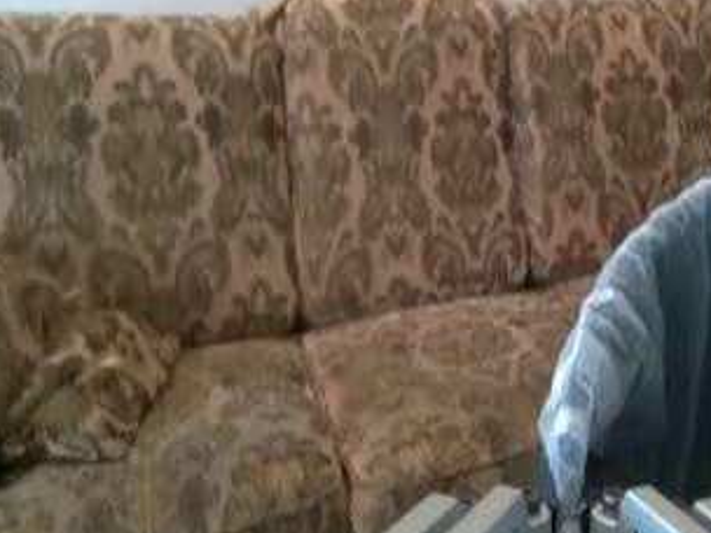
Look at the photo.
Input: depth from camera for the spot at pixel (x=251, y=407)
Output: about 1.324 meters
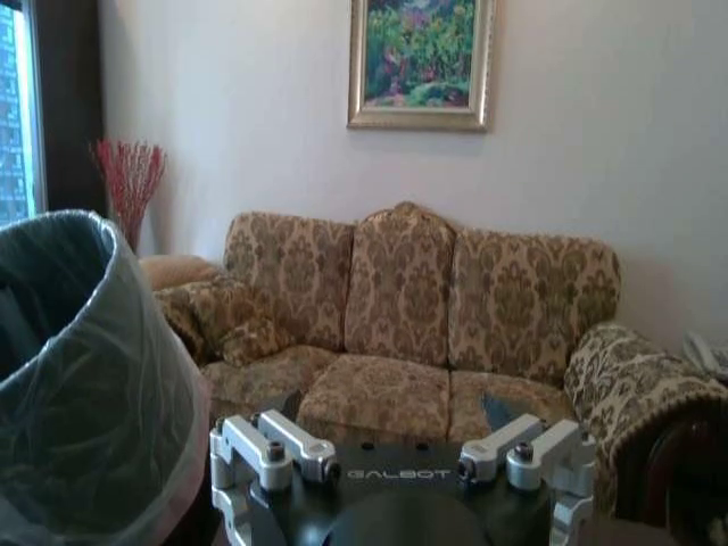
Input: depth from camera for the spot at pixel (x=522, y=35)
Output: about 1.979 meters
